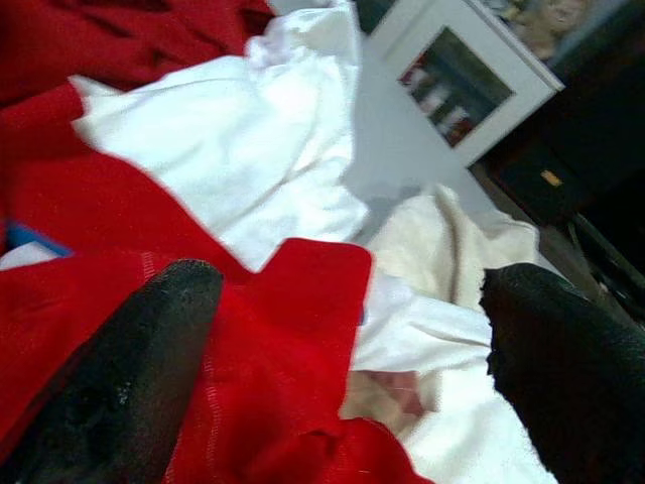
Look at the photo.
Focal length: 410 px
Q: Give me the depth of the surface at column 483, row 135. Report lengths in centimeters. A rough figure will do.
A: 123 cm
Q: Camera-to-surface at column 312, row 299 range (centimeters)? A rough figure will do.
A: 17 cm
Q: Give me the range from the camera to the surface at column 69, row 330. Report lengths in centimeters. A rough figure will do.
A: 11 cm
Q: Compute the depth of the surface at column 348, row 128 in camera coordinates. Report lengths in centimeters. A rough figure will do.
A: 40 cm
